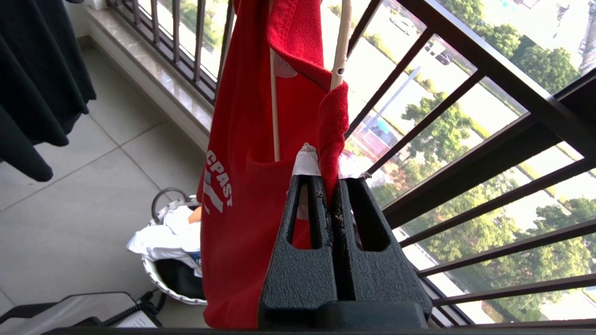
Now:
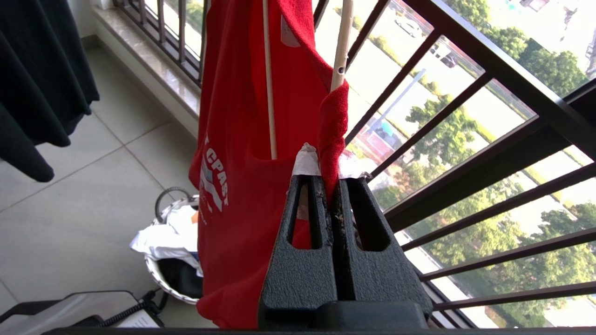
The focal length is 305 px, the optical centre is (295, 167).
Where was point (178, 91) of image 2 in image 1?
[173, 92]
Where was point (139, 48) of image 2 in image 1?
[133, 48]
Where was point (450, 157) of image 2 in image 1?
[446, 154]
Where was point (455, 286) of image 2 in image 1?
[452, 282]
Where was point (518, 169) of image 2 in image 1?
[512, 165]
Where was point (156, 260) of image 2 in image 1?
[153, 261]
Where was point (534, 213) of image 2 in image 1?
[529, 208]
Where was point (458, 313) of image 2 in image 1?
[454, 309]
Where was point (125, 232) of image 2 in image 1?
[122, 234]
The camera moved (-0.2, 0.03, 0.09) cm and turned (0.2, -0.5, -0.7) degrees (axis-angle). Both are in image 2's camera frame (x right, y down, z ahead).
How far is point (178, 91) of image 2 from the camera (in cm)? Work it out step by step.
Match in image 1: (173, 92)
Lens distortion: small
With the camera's turn undone = (173, 92) rotated by (-0.2, 0.5, 0.7) degrees = (177, 92)
Shift in x = 177 - 178 = -1 px, too small to triangulate
Depth by eye ~ 127.1 cm
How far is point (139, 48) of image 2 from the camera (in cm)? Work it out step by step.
Match in image 1: (133, 48)
Lens distortion: small
With the camera's turn undone = (133, 48) rotated by (-0.2, 0.5, 0.7) degrees = (138, 48)
Shift in x = 138 - 139 = -1 px, too small to triangulate
Depth by eye ~ 135.4 cm
